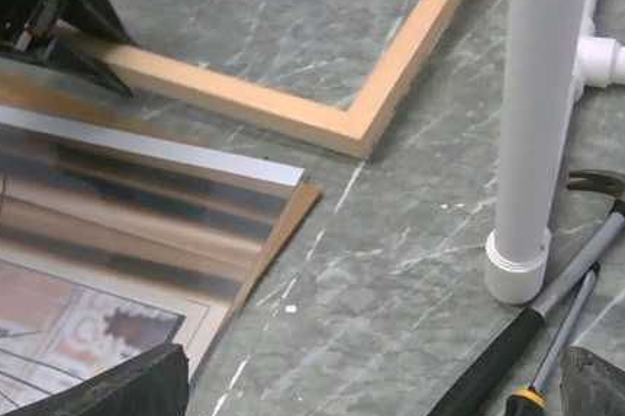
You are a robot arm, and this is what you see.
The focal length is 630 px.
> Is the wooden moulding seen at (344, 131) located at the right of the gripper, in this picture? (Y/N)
N
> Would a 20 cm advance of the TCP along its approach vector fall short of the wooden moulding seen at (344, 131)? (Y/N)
Y
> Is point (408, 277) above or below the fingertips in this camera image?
above
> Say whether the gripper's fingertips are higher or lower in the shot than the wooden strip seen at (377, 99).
lower
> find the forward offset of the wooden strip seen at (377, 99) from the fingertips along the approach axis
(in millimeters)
298
